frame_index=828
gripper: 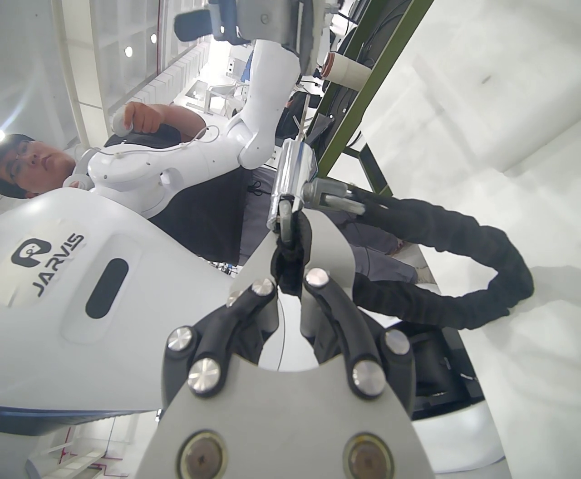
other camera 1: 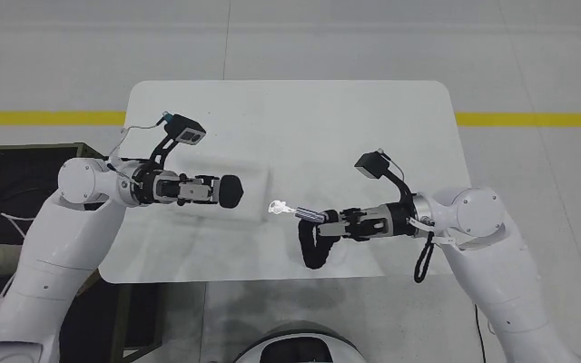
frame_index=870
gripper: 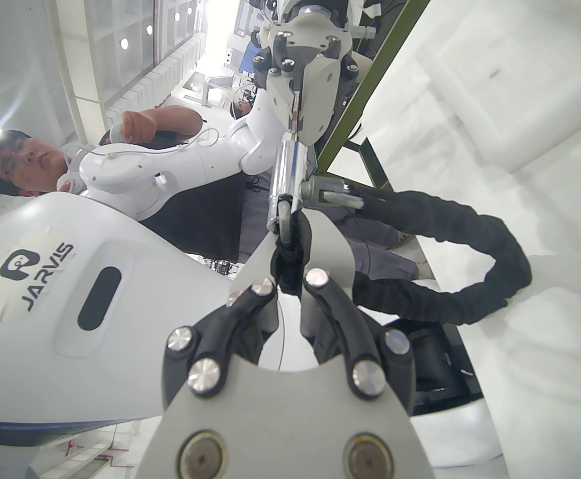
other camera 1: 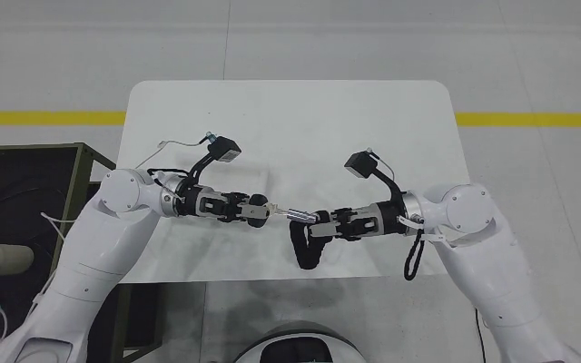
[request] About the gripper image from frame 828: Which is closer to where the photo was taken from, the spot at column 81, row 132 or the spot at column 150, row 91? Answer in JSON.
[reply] {"result": "spot at column 81, row 132"}
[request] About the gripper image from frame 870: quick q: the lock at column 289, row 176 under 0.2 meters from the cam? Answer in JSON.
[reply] {"result": true}
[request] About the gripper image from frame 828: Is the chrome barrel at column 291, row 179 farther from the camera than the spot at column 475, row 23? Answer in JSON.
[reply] {"result": false}
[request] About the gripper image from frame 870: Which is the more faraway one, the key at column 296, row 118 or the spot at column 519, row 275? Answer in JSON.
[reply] {"result": "spot at column 519, row 275"}
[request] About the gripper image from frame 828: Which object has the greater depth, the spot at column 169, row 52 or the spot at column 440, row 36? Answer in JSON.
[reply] {"result": "spot at column 169, row 52"}
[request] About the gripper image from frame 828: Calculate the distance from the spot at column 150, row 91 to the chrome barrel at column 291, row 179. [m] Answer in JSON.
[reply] {"result_m": 6.84}
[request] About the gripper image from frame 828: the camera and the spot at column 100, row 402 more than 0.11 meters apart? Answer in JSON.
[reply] {"result": true}
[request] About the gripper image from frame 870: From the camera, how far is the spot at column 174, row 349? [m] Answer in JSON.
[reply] {"result_m": 0.07}
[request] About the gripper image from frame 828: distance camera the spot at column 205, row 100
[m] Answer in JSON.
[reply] {"result_m": 5.77}
